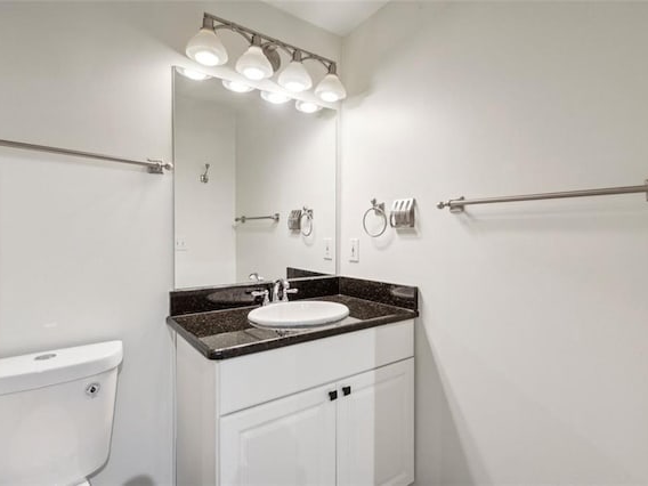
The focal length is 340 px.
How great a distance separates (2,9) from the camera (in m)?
1.09

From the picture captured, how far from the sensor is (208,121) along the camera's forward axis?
60.9 inches

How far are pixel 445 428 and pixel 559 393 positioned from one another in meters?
0.50

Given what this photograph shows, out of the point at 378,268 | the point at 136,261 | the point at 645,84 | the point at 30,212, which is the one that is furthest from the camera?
the point at 378,268

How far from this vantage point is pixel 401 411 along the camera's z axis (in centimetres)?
148

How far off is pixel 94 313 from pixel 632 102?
1.84 metres

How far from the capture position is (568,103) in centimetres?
109

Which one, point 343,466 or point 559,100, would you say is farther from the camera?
point 343,466

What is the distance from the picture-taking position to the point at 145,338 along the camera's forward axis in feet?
4.42

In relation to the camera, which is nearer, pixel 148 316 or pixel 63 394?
pixel 63 394

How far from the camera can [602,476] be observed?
3.38 feet

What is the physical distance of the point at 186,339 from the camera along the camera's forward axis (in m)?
1.23

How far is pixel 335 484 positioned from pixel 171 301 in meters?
0.95

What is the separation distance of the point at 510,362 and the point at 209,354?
104 centimetres

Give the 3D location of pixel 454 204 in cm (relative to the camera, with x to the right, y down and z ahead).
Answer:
(52, -15, 136)

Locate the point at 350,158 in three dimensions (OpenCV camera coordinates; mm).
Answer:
(146, -464, 1869)

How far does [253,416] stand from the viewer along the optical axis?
110 cm

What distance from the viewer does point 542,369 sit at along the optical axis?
1152 millimetres

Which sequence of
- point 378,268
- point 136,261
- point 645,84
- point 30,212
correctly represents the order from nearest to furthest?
point 645,84 < point 30,212 < point 136,261 < point 378,268

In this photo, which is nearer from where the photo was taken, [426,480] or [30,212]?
[30,212]

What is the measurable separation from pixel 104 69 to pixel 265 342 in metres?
1.15

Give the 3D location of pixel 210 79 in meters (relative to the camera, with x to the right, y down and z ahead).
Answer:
(-0.50, -0.73, 1.52)

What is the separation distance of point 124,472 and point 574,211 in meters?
1.83
